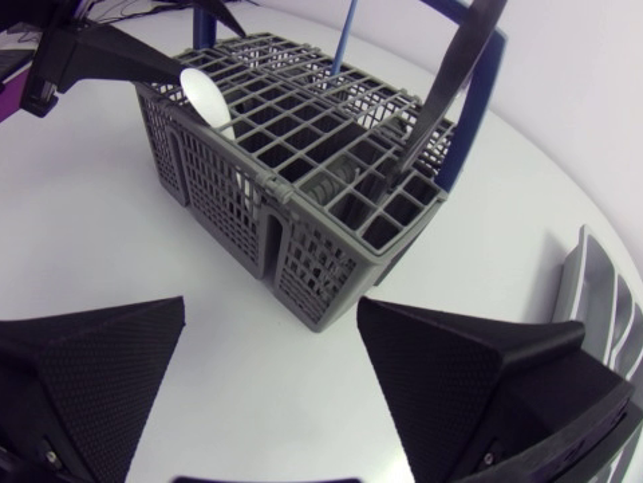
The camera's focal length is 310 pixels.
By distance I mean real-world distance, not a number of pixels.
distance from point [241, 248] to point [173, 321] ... 130 millimeters
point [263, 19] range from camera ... 604 millimeters
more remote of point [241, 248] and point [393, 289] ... Point [393, 289]
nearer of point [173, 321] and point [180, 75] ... Point [173, 321]
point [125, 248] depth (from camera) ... 222 millimeters
